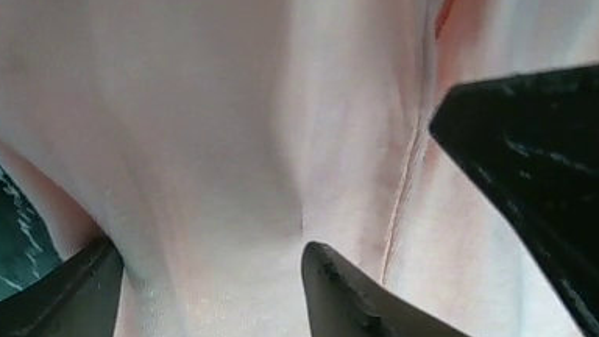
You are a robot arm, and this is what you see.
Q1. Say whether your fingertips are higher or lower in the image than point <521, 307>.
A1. In the image, the fingertips appear higher than point <521, 307>.

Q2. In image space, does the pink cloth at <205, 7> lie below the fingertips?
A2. No.

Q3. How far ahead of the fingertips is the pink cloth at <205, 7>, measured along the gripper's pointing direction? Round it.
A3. I'd say 2 cm.

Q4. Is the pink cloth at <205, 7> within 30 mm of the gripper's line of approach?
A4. No.

